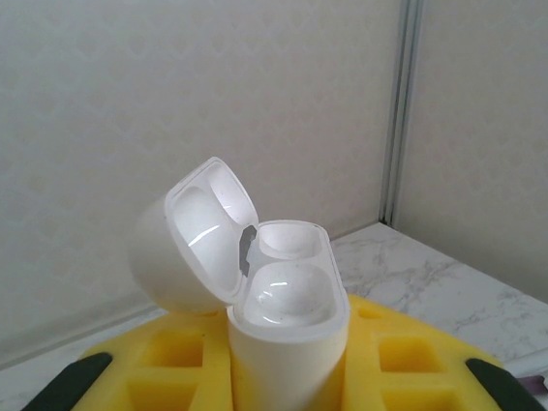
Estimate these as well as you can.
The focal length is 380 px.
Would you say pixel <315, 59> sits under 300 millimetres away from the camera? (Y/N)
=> N
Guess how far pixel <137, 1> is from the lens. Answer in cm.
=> 51.5 centimetres
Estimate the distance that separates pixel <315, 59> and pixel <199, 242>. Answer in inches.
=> 28.5 inches
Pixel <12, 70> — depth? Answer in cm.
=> 46.9 centimetres
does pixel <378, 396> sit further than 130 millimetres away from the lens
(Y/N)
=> N
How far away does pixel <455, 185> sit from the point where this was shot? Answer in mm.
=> 851 millimetres
